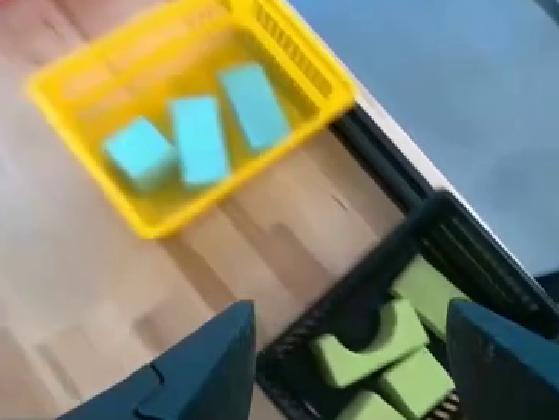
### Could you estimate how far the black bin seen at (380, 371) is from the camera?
~0.286m

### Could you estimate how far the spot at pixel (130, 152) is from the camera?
~0.297m

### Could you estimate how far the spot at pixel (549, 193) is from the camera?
~1.329m

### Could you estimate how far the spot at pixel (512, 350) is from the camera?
~0.075m

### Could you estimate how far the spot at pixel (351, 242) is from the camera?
~0.330m

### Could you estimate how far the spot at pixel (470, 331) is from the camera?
~0.088m

